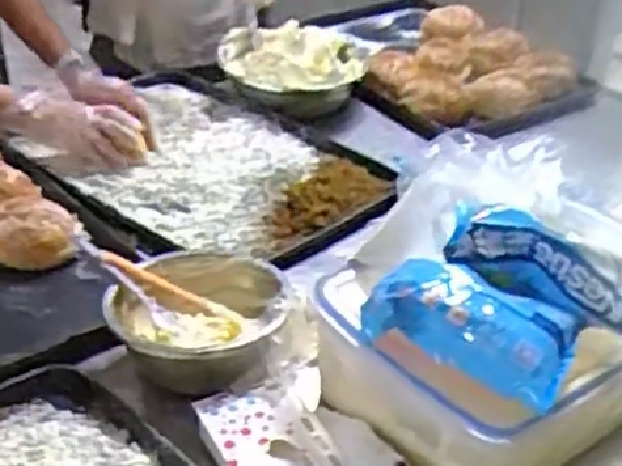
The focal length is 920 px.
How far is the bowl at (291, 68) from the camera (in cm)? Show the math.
Opposite edges: (217, 65), (366, 65)
Real size ≈ 27.4 cm
Size in the image = 366 − 217 = 149 px
Distance = focal length × real size / size in the image = 920 × 27.4 / 149 = 169.2 cm
